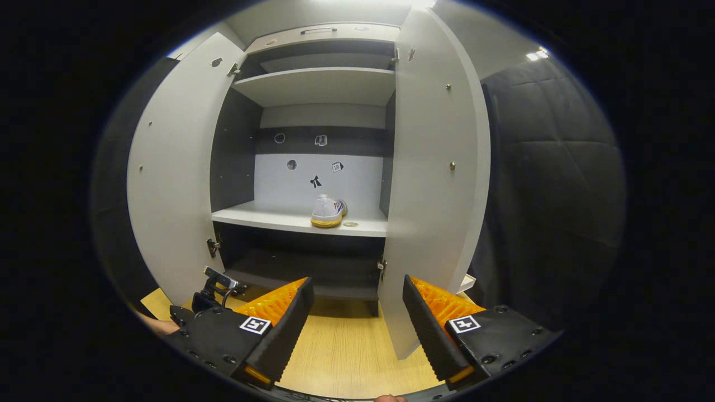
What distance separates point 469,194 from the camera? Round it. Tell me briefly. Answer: Point 469,194 is at a depth of 12 centimeters.
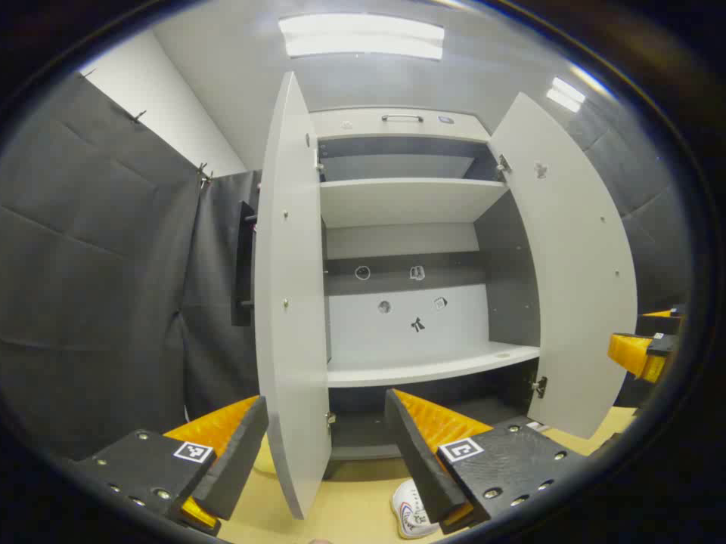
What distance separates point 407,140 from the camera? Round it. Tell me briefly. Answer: Point 407,140 is at a depth of 63 centimeters.
